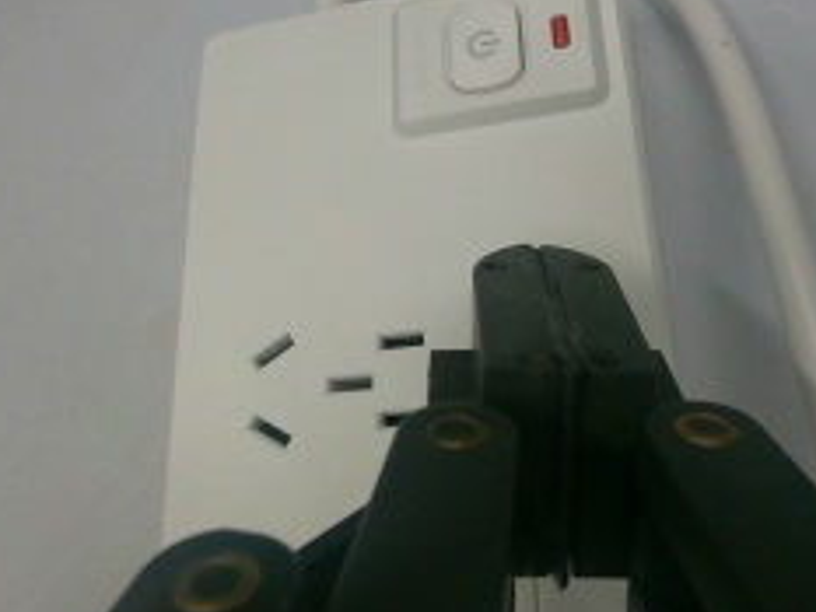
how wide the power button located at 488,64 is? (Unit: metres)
0.013 metres
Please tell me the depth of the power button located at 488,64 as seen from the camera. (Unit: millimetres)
134 millimetres
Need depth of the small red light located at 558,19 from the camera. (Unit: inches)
5.2 inches
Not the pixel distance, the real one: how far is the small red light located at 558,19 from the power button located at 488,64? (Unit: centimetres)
1.5 centimetres
